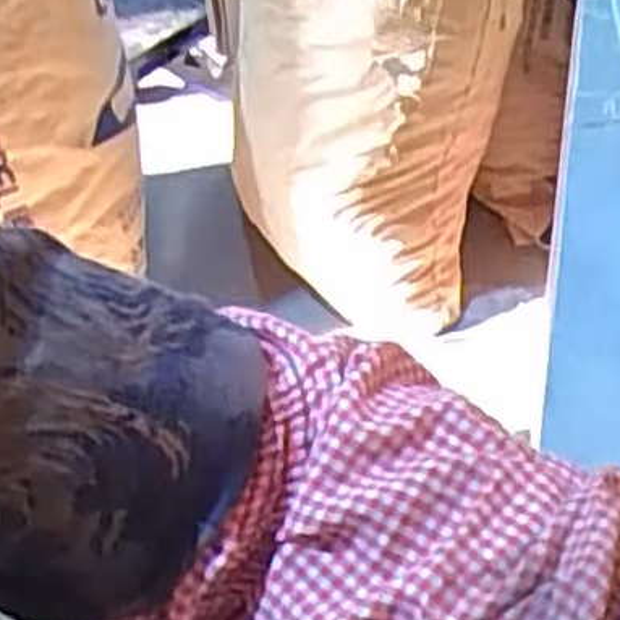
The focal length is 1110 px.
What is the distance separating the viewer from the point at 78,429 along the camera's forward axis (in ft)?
0.92

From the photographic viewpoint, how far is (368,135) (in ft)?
4.21

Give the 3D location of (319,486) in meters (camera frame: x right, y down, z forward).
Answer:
(0.003, 0.050, 0.310)

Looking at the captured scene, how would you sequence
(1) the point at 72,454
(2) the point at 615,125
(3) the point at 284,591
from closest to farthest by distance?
1. (1) the point at 72,454
2. (3) the point at 284,591
3. (2) the point at 615,125

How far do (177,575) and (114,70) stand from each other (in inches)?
40.82

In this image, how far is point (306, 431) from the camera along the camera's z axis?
323 mm

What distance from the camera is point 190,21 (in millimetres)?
1752

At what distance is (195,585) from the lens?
308 mm

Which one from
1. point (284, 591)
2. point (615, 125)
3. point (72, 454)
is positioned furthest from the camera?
point (615, 125)

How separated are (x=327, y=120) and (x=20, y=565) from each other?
1.02 m

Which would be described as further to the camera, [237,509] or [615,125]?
[615,125]

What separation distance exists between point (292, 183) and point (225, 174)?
0.36m

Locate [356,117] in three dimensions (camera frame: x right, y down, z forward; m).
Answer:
(0.055, -0.216, 1.269)

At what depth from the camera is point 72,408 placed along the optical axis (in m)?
0.28

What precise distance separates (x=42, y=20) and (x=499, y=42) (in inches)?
19.03

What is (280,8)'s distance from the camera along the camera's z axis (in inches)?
47.47

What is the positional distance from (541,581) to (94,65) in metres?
1.05

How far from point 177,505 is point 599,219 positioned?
259 millimetres

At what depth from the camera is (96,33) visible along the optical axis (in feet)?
4.07

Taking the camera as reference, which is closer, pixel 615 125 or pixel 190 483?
pixel 190 483

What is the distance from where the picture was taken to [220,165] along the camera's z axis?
170.9 cm

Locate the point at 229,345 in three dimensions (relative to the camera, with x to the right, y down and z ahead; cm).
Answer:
(-2.3, 1.1, 32.8)
